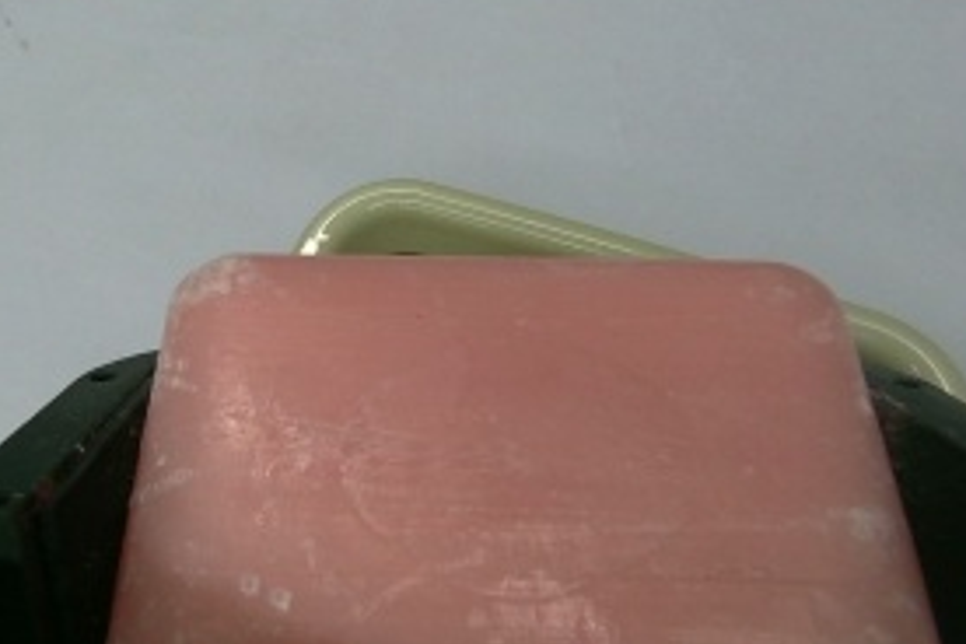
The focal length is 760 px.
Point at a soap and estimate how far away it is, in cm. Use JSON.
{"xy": [519, 533], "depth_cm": 6.7}
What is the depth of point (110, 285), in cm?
19.4
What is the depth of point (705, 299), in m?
0.08
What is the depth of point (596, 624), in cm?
6.3
